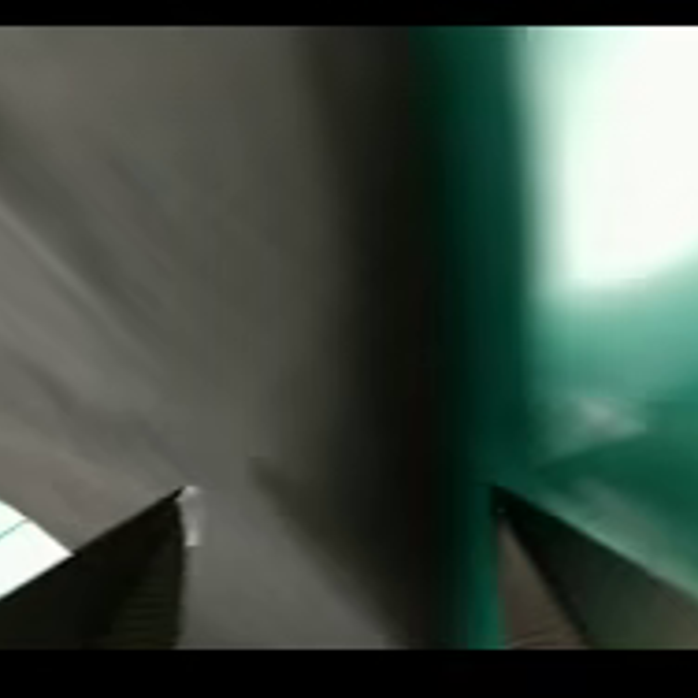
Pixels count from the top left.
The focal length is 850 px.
Operator: Which is nearer in depth, the point at (276, 354) or the point at (83, 599)? Format: JSON
Robot: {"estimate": "point at (83, 599)"}
Operator: Give me the depth of the point at (154, 592). (in cm) Format: JSON
Robot: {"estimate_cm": 13.2}
Operator: Please tell me the depth of the point at (655, 618) as seen from the camera. (in cm) Format: JSON
Robot: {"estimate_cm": 11.6}
Operator: Is the point at (614, 573) less than 6.1 cm out from the lens? Format: JSON
Robot: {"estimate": false}
Operator: distance from camera to the point at (532, 562)? (in cm) Format: JSON
Robot: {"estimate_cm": 14.7}
